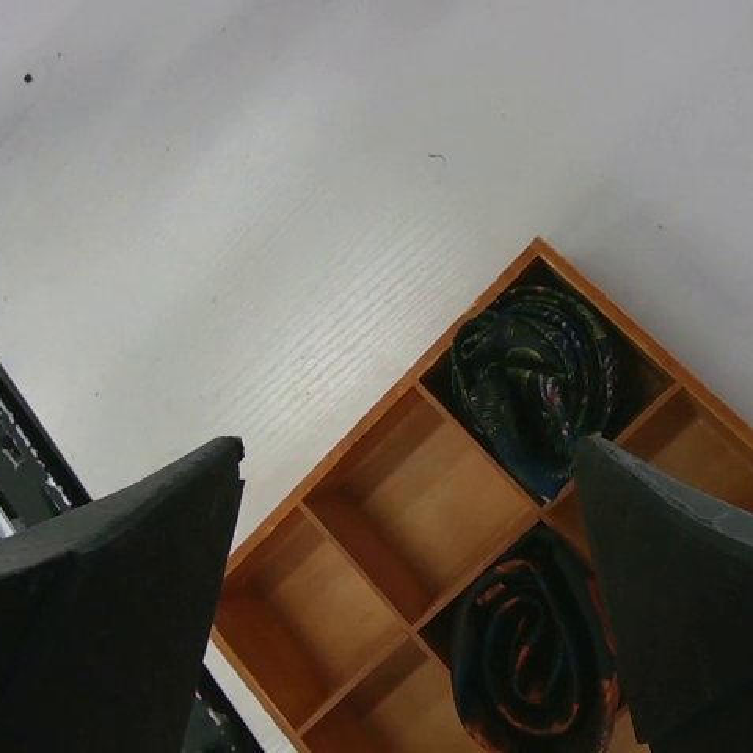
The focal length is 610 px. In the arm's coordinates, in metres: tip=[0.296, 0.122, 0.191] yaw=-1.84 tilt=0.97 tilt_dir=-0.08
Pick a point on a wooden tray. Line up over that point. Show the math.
Wooden tray: pixel (333, 615)
Where the gripper would land: (489, 429)
Error right in the picture ≈ -0.093 m
Error up in the picture ≈ -0.107 m
Picture right, in the arm's axes = (cos(yaw), sin(yaw)) = (cos(-1.84), sin(-1.84)) = (-0.266, -0.964)
Picture up, in the arm's axes = (-sin(yaw), cos(yaw)) = (0.964, -0.266)
Move = error right × picture right + error up × picture up = -0.093 × (-0.266, -0.964) + (-0.107) × (0.964, -0.266) = (-0.078, 0.118) m
New position = tip + move = (0.296, 0.122) + (-0.078, 0.118) = (0.218, 0.240) m
Length of the move = √((-0.078)² + 0.118²) = 0.141 m
Lined up already (within 0.02 m)? 0.141 ≥ 0.02, so no
